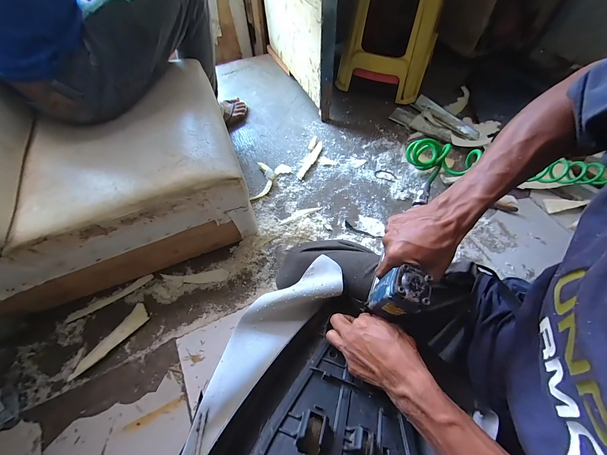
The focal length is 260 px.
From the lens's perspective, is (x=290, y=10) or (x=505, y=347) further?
(x=290, y=10)

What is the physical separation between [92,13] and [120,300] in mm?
695

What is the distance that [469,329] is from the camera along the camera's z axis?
1.398ft

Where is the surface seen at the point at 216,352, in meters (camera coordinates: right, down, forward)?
(-0.216, 0.313, 0.637)

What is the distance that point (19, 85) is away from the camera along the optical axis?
51.2 cm

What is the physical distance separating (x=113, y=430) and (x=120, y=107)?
0.751 metres

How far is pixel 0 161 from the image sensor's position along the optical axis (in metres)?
0.495

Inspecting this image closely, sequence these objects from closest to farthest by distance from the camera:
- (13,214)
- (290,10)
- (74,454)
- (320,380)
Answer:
(320,380) → (13,214) → (74,454) → (290,10)

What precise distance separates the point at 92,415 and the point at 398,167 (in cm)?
111.3

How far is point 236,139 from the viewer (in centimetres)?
101.3

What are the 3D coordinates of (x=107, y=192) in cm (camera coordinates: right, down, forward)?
(-41.9, -7.6, 54.7)

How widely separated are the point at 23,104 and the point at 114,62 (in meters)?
0.209

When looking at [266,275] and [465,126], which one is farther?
[465,126]

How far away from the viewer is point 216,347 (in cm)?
64.4

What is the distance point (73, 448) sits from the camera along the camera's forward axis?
548mm

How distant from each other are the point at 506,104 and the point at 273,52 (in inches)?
45.80

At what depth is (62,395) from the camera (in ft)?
1.982

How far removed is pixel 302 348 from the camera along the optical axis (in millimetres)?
372

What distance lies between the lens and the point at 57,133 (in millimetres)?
567

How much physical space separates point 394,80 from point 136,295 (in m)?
1.199

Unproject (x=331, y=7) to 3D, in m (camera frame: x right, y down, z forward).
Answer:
(0.082, -0.632, 0.735)

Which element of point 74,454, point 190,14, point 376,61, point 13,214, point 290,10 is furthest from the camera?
point 376,61

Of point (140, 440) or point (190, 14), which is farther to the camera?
point (190, 14)
